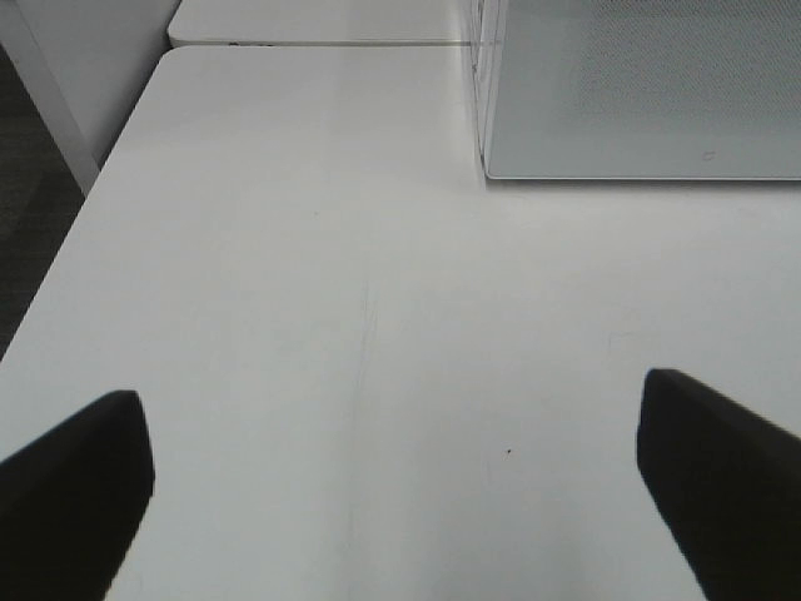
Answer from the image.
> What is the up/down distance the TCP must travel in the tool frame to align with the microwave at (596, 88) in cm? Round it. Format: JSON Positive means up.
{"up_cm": 4}
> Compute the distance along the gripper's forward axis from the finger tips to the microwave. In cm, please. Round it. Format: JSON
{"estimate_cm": 38}
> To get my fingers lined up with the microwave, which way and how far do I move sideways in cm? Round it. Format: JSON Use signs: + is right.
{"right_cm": 15}
